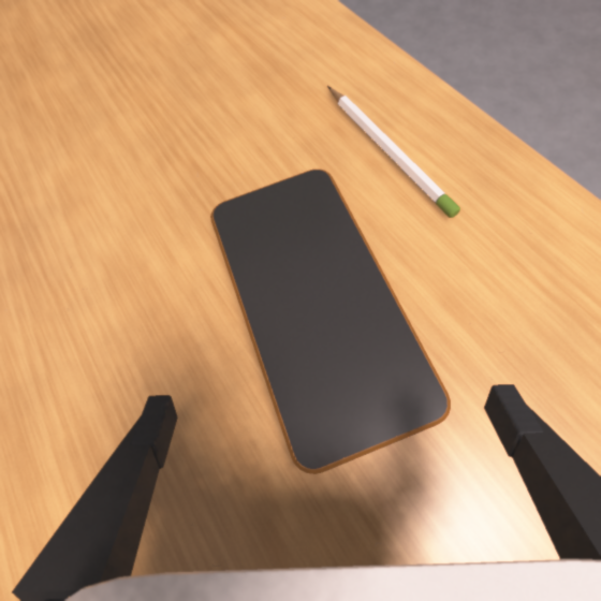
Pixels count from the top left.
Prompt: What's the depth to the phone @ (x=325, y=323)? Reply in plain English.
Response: In camera coordinates, the phone @ (x=325, y=323) has a depth of 195 mm.

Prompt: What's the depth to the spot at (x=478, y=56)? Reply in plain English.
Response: In camera coordinates, the spot at (x=478, y=56) has a depth of 1515 mm.

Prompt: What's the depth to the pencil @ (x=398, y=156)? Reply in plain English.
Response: In camera coordinates, the pencil @ (x=398, y=156) has a depth of 233 mm.

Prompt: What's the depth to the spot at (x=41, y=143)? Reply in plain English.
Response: In camera coordinates, the spot at (x=41, y=143) has a depth of 278 mm.

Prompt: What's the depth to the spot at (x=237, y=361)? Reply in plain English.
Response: In camera coordinates, the spot at (x=237, y=361) has a depth of 200 mm.

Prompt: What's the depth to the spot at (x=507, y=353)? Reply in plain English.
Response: In camera coordinates, the spot at (x=507, y=353) has a depth of 189 mm.

